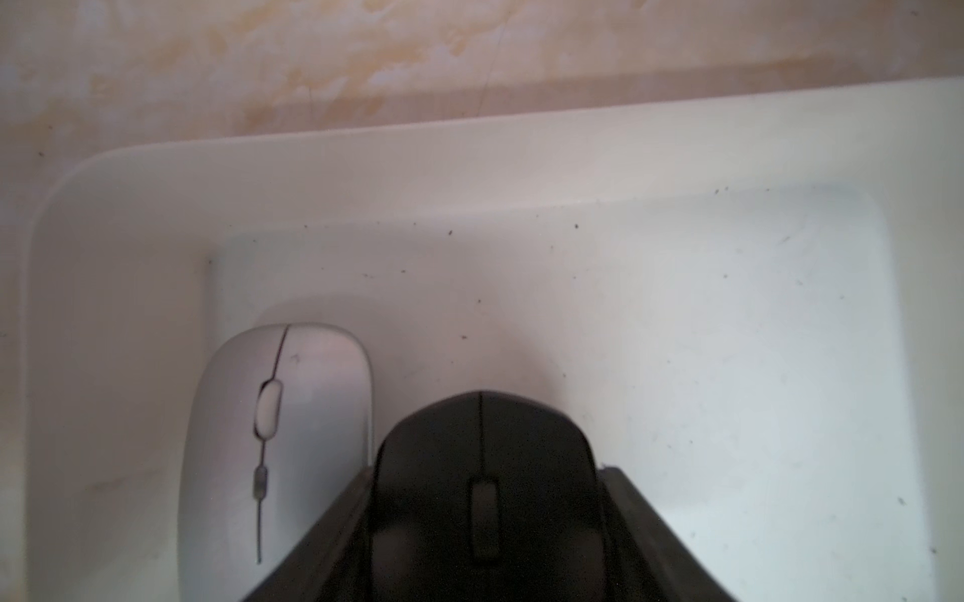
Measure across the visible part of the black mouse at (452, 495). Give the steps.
Actual size ≈ 5.2 cm
Edges: (372, 496), (599, 495)
Size in the image = sqrt((599 - 372)^2 + (496 - 495)^2) = 227 px
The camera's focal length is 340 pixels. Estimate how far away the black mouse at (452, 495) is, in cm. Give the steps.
Depth = focal length * actual size / size in the image = 340 * 5.2 / 227 = 7.8 cm
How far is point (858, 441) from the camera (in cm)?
12.0
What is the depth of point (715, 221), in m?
0.124
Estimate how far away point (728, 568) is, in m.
0.117
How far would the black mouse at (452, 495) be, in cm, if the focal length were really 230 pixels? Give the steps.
Depth = focal length * actual size / size in the image = 230 * 5.2 / 227 = 5.3 cm
